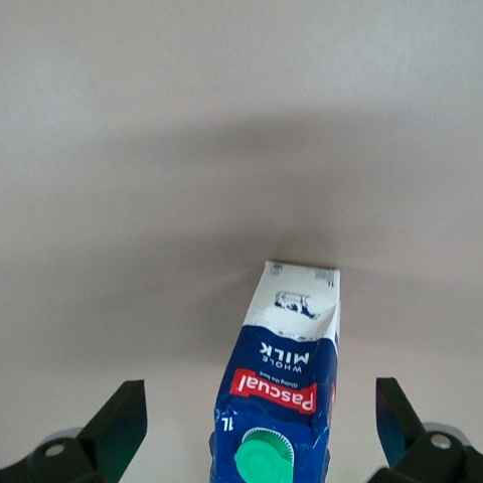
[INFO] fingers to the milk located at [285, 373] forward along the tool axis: 91 mm.
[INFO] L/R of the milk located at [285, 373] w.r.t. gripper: Right.
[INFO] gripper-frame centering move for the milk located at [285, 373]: Right: 10 mm, down: 38 mm.
